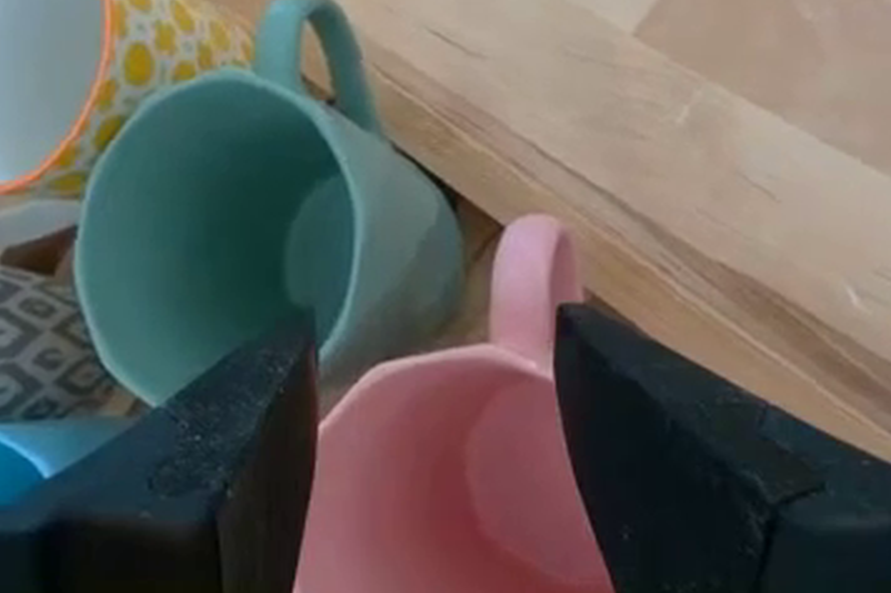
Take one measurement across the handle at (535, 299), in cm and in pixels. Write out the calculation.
Physical span ≈ 3.4 cm
Edge pixels: (530, 360), (543, 215)
Span in the image = √((543 − 530)² + (360 − 215)²) = 146 px
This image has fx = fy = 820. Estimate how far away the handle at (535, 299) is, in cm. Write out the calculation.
Depth = focal length × physical span / span in the image = 820 × 3.4 / 146 = 19.1 cm
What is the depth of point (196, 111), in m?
0.221
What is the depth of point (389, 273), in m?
0.197
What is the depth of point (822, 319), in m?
0.232
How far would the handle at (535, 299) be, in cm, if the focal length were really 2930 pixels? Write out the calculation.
Depth = focal length × physical span / span in the image = 2930 × 3.4 / 146 = 68.2 cm
